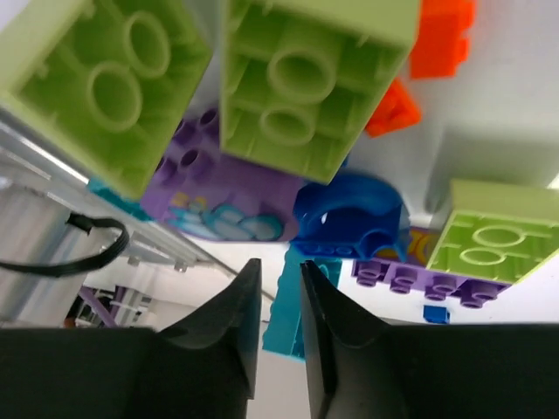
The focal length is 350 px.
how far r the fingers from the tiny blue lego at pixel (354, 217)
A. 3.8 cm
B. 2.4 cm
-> A.
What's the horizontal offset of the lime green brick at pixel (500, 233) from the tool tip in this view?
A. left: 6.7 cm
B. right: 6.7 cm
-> B.
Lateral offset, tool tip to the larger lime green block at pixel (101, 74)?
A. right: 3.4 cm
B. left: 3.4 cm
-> B.
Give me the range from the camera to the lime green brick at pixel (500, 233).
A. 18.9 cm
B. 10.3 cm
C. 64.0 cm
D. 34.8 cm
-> B.
